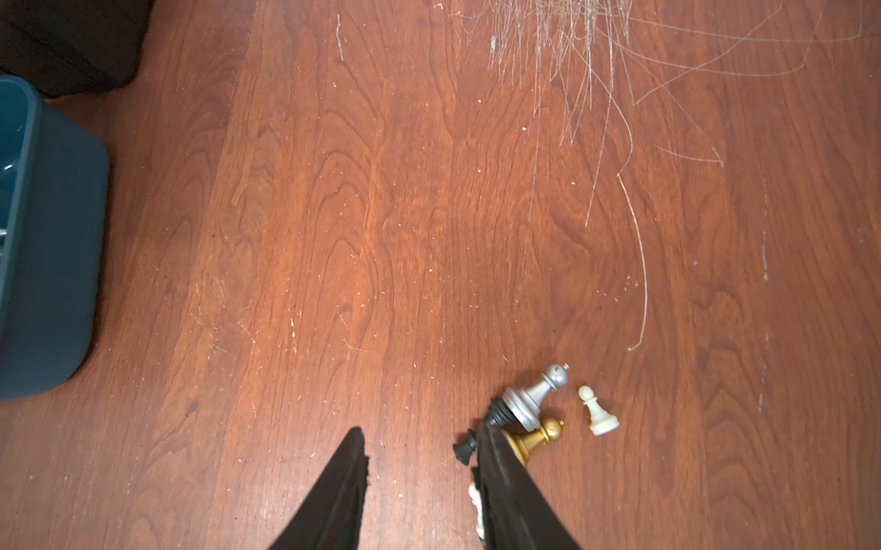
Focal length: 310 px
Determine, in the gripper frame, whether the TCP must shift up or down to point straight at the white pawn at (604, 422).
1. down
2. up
1.

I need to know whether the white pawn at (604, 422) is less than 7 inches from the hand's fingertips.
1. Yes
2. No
1.

